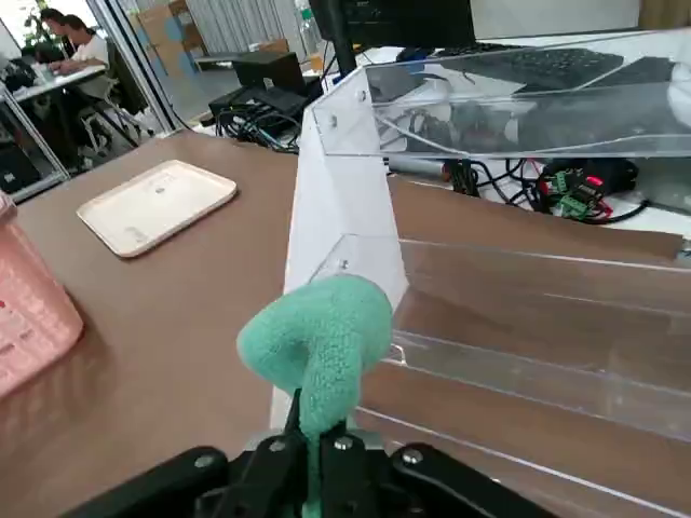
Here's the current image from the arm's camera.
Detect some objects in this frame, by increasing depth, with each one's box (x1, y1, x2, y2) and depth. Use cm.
1. black keyboard: [437, 43, 624, 90]; 22.5 cm
2. pink plastic basket: [0, 193, 83, 397]; 44.8 cm
3. white tray: [77, 160, 238, 258]; 73.5 cm
4. black box: [231, 51, 306, 95]; 99.3 cm

